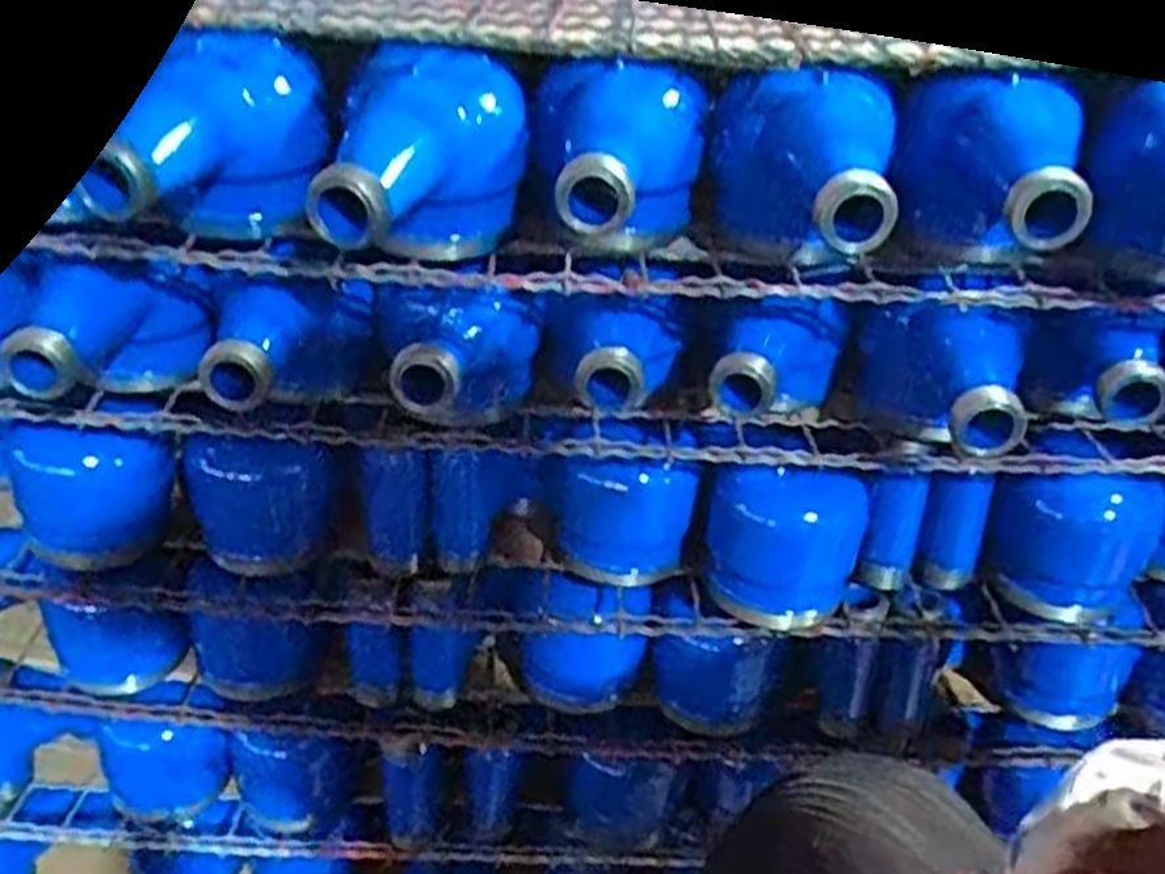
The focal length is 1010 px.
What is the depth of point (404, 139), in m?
0.39
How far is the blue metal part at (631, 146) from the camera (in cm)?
43.6
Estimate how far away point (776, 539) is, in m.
0.53
